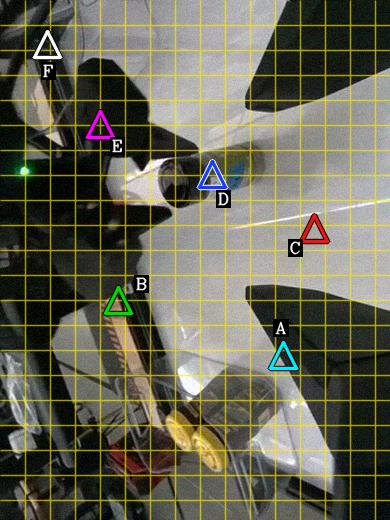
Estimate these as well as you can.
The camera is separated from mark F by 0.541 m.
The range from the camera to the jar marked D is 0.295 m.
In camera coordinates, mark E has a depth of 0.188 m.
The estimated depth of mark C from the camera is 0.331 m.
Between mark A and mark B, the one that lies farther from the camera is mark B.
